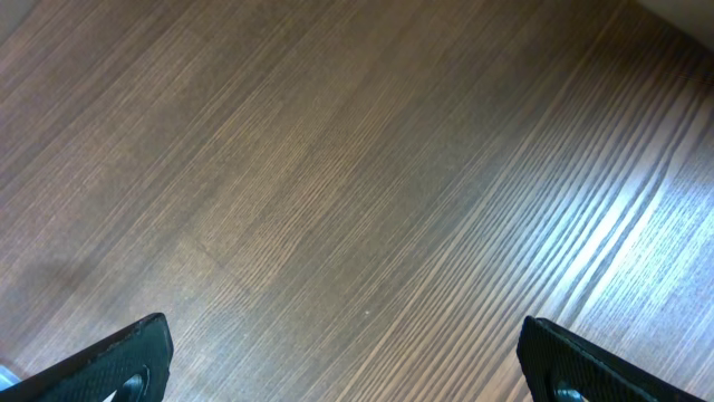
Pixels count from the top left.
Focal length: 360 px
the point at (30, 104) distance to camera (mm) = 384
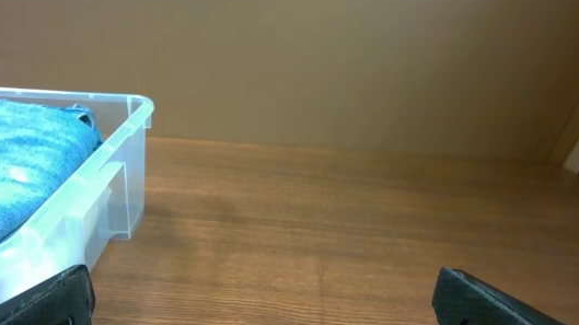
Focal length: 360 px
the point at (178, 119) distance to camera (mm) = 609
